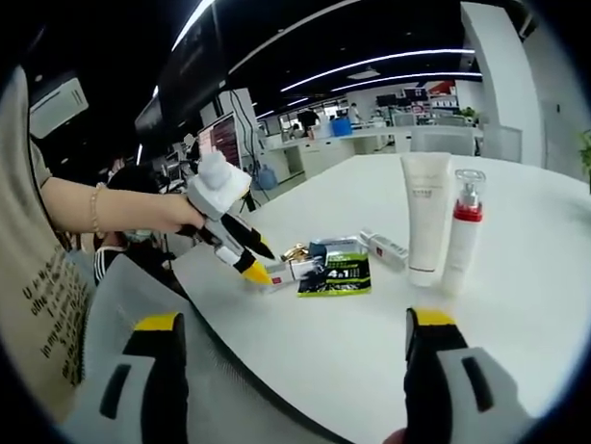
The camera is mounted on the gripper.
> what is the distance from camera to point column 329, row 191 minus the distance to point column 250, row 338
460 millimeters.
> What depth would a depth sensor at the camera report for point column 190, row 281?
415 millimeters.
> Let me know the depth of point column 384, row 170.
776 millimeters.
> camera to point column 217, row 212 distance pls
246 millimeters.
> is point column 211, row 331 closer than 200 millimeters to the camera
No.
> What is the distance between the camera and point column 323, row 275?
328 millimeters.
